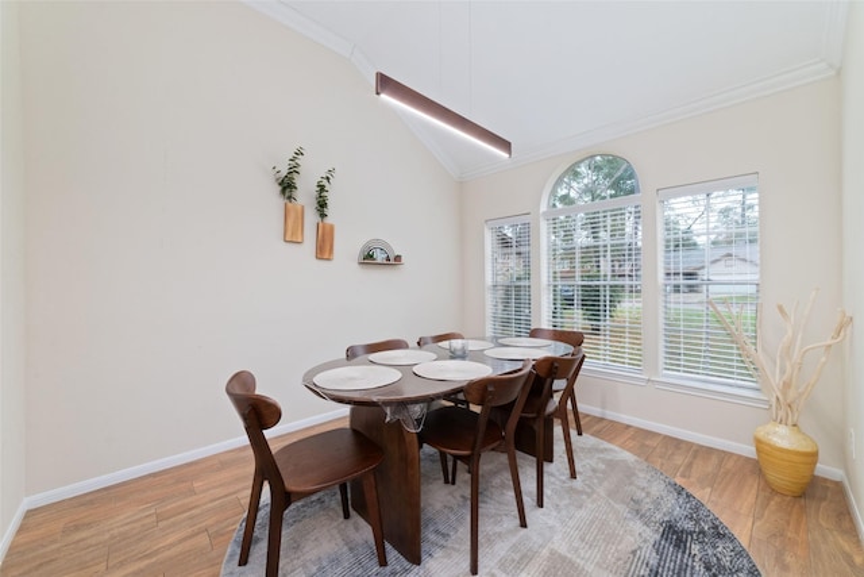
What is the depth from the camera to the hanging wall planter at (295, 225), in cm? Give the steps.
Opposite edges: (294, 202), (293, 243)
Physical span across the view: about 37.1 cm
Span in the image = sqrt((294 - 293)^2 + (243 - 202)^2) = 41 px
Focal length: about 350 px
Distance from the camera = focal length * physical span / span in the image = 350 * 37.1 / 41 = 316.7 cm
